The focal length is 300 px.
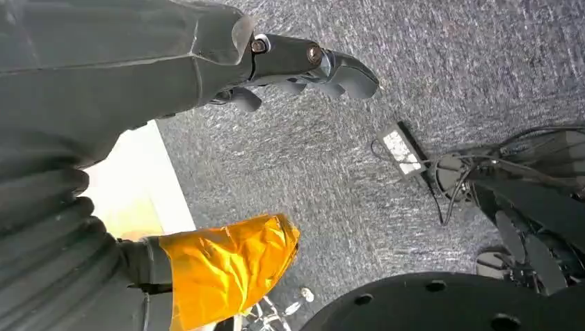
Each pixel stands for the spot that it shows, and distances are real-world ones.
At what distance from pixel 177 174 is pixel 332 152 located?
0.782 meters

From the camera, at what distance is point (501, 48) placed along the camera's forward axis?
0.462m

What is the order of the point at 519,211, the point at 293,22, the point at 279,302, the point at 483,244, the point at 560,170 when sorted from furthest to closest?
the point at 279,302, the point at 293,22, the point at 483,244, the point at 560,170, the point at 519,211

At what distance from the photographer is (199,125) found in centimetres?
105.4

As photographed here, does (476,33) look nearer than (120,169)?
Yes

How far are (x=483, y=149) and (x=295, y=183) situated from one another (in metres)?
0.462

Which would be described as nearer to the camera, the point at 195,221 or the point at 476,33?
the point at 476,33

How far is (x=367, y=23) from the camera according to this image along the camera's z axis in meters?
0.591

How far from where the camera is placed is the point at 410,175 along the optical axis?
1.931 feet

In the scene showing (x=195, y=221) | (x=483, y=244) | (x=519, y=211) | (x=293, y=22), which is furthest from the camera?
(x=195, y=221)

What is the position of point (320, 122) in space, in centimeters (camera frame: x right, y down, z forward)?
(6.8, -10.5, 72.3)

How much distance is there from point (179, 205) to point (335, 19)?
0.996 meters

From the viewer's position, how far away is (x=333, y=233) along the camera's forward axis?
0.793 metres

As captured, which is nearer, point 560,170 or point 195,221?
point 560,170

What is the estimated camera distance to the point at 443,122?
0.544 meters

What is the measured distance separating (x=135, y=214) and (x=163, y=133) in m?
0.343

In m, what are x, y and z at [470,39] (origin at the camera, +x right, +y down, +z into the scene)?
(0.296, -0.209, 0.486)

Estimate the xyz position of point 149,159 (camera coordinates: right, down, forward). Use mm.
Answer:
(-582, -24, 1223)

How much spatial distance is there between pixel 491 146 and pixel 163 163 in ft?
3.803

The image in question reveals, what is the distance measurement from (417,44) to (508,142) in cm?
23.4

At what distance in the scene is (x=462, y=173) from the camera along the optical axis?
0.515 m

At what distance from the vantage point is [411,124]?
582mm

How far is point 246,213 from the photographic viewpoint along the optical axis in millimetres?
1008
